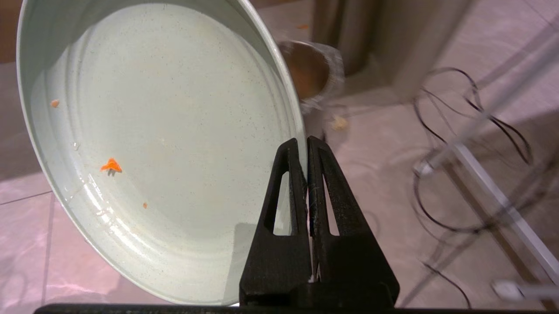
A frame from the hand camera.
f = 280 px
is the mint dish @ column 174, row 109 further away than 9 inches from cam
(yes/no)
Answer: no
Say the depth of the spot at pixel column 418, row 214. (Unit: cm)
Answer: That's 78.1 centimeters.
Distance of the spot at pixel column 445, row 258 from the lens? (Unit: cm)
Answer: That's 72.8 centimeters.
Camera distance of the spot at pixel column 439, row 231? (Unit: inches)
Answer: Roughly 29.9 inches.
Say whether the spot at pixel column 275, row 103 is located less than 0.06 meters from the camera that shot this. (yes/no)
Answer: no
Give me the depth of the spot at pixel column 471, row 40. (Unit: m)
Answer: Somewhere near 1.083 meters.
